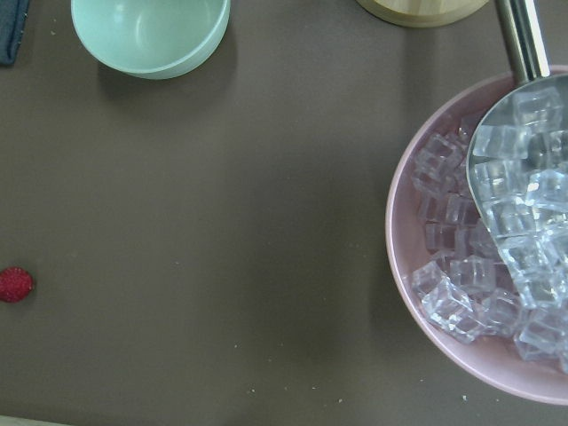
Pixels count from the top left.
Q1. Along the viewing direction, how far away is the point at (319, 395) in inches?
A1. ~14 in.

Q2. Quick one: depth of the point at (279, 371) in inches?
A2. ~14 in.

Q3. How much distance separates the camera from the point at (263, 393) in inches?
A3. ~14 in.

